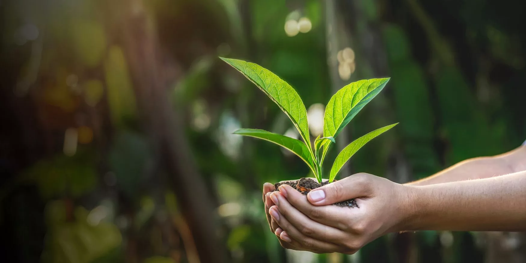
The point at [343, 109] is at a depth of 61.9 centimeters.
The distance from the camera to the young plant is 62.4 centimeters.
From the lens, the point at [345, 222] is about 56.6 centimeters away.
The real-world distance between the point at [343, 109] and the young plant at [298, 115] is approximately 5.6 centimeters.
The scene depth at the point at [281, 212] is 59.0 centimeters.
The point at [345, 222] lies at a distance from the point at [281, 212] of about 7.4 centimeters.
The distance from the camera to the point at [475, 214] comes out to 62.8 centimeters.
